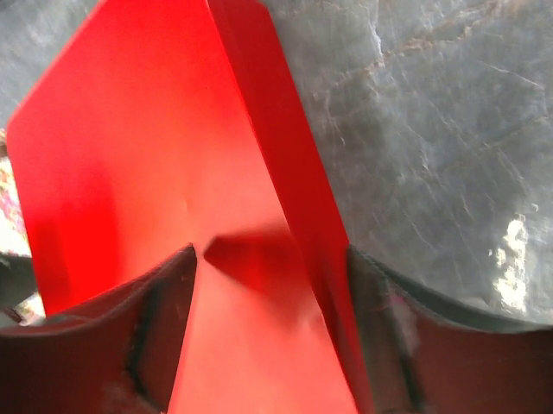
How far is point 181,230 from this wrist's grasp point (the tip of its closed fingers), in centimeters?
4.2

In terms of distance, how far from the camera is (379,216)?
7.10 inches

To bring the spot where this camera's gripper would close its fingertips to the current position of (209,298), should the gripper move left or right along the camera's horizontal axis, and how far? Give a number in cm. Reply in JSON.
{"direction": "left", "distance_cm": 2.7}

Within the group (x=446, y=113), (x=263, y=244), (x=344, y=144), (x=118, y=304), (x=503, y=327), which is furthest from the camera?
(x=344, y=144)

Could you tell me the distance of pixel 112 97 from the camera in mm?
168

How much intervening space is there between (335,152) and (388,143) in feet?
0.095

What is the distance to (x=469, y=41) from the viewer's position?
15.3 centimetres

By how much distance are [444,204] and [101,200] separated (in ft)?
0.583

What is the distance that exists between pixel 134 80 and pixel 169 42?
28mm

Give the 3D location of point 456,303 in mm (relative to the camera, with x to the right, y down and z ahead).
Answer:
(46, 24, 86)

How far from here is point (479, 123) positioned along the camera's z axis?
154mm

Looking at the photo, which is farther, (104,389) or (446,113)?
(446,113)

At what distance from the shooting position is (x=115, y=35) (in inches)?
6.37

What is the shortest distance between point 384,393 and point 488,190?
10.5 cm

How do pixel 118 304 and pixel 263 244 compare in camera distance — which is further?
pixel 263 244

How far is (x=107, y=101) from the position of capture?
0.561 feet

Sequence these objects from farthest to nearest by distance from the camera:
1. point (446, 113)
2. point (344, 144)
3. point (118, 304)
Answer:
1. point (344, 144)
2. point (446, 113)
3. point (118, 304)

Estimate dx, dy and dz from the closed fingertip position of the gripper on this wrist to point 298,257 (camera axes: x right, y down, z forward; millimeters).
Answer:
(11, -2, -21)

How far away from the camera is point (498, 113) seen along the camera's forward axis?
0.491 feet

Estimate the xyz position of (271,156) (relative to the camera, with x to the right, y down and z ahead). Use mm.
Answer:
(-1, -21, 136)

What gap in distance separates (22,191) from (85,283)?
8.9cm

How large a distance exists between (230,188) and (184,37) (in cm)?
6.6

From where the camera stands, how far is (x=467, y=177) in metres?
0.158

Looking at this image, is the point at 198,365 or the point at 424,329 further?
the point at 198,365

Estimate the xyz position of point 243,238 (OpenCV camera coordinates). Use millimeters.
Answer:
(-13, 13, 138)

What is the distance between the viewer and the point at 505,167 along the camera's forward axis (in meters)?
0.150

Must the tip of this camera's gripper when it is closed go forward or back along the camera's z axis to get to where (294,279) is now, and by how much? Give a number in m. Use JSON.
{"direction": "back", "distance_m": 0.019}
